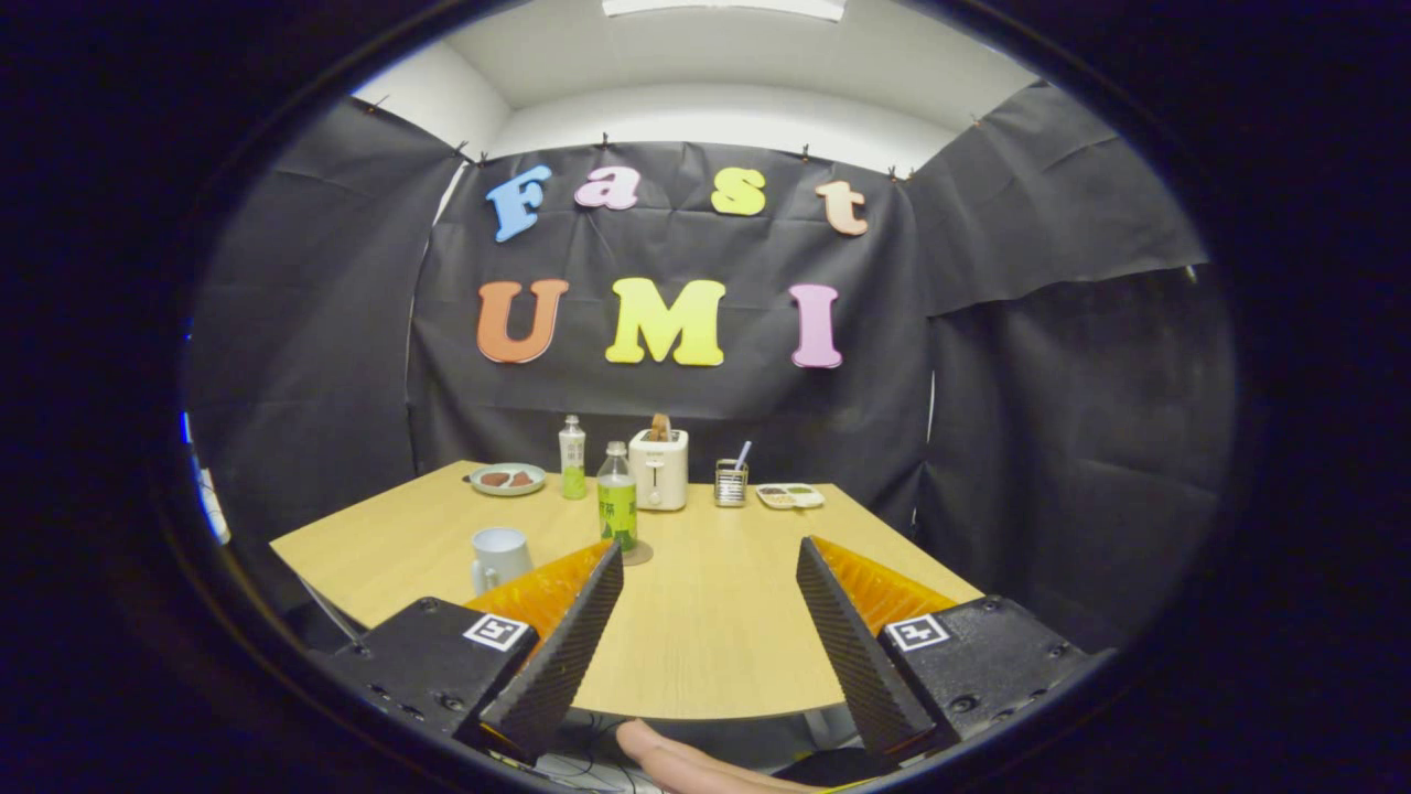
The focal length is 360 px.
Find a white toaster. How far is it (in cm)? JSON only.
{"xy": [659, 470], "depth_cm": 74.7}
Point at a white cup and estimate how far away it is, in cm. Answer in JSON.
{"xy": [498, 554], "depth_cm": 34.0}
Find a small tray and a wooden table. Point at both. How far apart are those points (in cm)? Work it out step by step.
Small tray: at (789, 497), depth ~ 80.4 cm
Wooden table: at (706, 629), depth ~ 32.9 cm
Difference in the image plane ~ 19.2 cm
Depth difference = 80.4 - 32.9 = 47.5 cm
Total distance = sqrt(difference in the image plane**2 + depth difference**2) = sqrt(19.2**2 + 47.5**2) = 51.2 cm
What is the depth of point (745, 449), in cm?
89.7
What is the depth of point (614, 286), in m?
1.015
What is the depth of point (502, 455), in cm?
98.7
